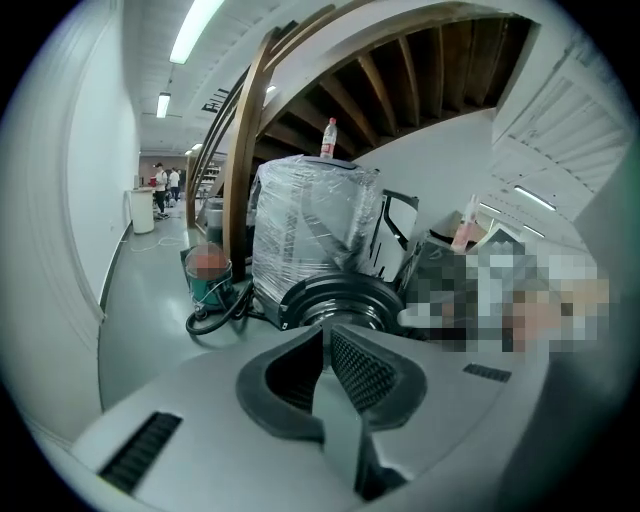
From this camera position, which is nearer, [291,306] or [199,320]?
[291,306]

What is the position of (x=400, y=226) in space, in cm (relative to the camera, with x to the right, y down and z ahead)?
(71.0, -24.6, 126.6)

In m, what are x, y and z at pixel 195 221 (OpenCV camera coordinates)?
(-2.356, -0.597, 2.286)

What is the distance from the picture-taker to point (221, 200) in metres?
1.280

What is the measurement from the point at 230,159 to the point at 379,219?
1.334 m

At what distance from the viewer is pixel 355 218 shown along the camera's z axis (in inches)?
26.43

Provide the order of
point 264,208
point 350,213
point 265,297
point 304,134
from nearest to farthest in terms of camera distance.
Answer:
1. point 350,213
2. point 264,208
3. point 265,297
4. point 304,134

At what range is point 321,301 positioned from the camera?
488 mm

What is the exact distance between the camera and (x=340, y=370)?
93 mm

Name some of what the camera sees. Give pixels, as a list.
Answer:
- beams [409,72]

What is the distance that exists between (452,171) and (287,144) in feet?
5.821

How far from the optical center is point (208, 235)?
1344 millimetres

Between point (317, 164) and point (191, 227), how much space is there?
292.1 centimetres

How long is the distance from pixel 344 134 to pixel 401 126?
0.719m

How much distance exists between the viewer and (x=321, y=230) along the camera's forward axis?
0.677 metres

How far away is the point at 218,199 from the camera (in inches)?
51.22

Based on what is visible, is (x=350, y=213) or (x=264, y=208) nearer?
(x=350, y=213)

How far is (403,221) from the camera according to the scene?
125.3cm
